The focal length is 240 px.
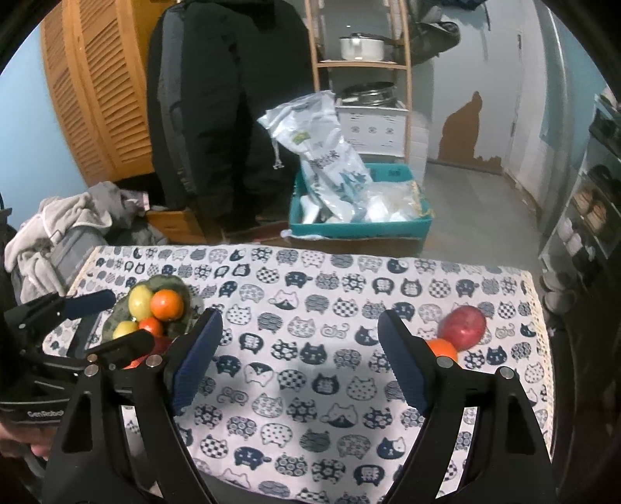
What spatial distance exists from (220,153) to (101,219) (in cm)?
52.3

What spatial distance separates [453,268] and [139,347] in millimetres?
454

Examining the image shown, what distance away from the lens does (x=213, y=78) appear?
1.495 ft

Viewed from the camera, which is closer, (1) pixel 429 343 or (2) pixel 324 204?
(1) pixel 429 343

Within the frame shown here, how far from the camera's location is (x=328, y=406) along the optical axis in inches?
10.91

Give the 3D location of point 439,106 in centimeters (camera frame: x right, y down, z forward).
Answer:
(87.0, -90.4, 110.9)

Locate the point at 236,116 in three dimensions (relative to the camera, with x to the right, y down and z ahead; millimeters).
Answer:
(-163, -347, 535)

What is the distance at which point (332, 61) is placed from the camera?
1.801ft

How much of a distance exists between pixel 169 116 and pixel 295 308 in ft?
1.963

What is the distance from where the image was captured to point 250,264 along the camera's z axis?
441mm

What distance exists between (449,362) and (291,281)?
35.9 centimetres

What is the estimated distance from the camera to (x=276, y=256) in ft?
1.477

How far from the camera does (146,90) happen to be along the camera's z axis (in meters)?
0.504

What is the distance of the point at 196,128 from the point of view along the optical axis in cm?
50.7

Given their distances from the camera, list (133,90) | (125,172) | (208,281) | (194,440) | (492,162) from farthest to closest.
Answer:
(492,162) > (125,172) > (133,90) > (208,281) > (194,440)

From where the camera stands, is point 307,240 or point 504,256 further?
point 504,256

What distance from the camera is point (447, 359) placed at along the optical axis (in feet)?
0.230

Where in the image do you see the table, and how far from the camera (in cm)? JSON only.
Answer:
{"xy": [303, 392], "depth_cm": 29.5}
